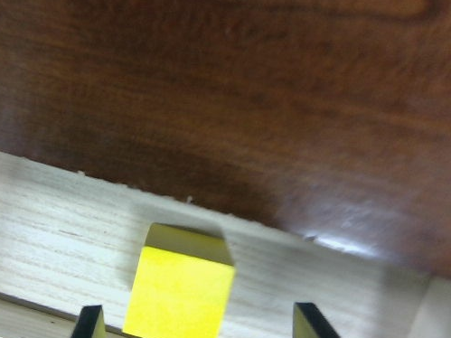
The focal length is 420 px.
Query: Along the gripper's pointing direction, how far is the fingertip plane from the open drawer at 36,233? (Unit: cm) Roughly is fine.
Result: 11 cm.
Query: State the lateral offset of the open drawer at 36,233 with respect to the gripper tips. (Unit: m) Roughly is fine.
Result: Looks like 0.09 m to the left.
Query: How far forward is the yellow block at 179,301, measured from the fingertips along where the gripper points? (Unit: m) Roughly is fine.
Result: 0.06 m from the fingertips.
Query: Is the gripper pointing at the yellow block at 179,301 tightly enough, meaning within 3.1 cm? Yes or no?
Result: yes
